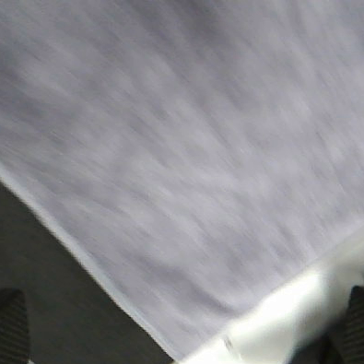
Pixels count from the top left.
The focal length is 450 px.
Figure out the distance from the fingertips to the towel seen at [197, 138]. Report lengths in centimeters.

Distance is 12 centimeters.

